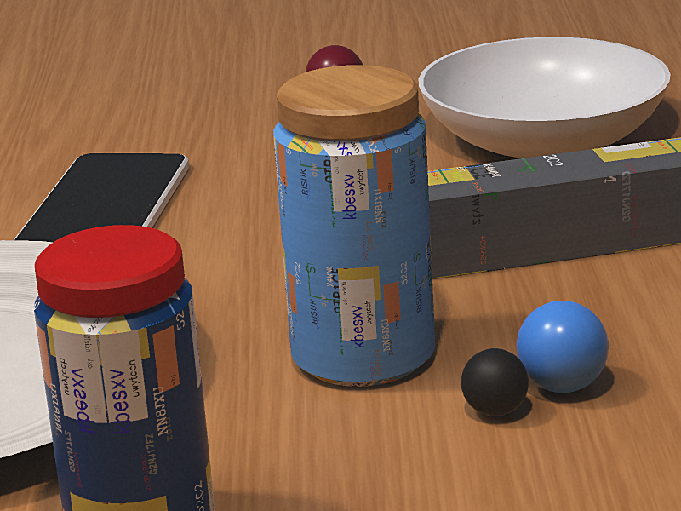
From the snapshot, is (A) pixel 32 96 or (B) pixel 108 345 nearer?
(B) pixel 108 345

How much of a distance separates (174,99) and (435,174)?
0.326 m

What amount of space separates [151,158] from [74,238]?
0.409m

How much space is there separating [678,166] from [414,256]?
0.199 m

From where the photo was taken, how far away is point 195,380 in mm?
749

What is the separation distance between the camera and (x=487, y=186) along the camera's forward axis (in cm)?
98.5

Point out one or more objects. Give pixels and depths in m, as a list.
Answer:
- jar (355, 224): 0.848 m

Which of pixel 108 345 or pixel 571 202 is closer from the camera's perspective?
pixel 108 345

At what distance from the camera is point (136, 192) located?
1.106 m

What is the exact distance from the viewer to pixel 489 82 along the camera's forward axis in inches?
47.72

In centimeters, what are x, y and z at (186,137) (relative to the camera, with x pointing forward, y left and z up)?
(120.9, 10.0, 7.7)

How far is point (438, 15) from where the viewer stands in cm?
141.5

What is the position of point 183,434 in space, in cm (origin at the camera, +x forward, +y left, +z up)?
(74.7, 6.3, -7.2)

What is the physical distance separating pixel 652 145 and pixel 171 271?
0.387m

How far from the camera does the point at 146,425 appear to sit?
73.4 centimetres

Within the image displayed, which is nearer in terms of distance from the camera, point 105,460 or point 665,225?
point 105,460

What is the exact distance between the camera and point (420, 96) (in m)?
1.254

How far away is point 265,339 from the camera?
3.086 ft
